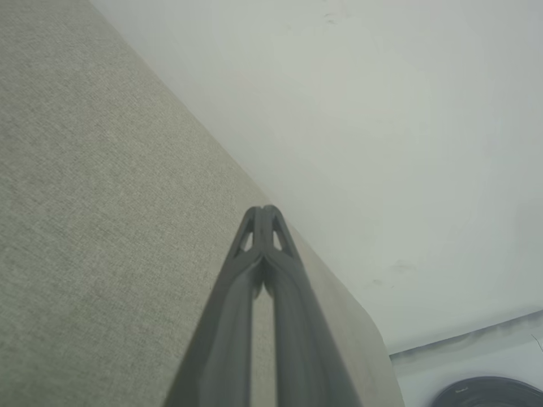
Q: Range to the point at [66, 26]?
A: Approximately 10.2 inches.
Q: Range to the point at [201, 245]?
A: Approximately 10.2 inches.
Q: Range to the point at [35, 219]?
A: Approximately 6.3 inches.
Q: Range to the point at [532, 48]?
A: Approximately 19.5 inches.
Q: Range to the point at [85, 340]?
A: Approximately 6.0 inches.
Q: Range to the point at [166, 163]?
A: Approximately 10.9 inches.
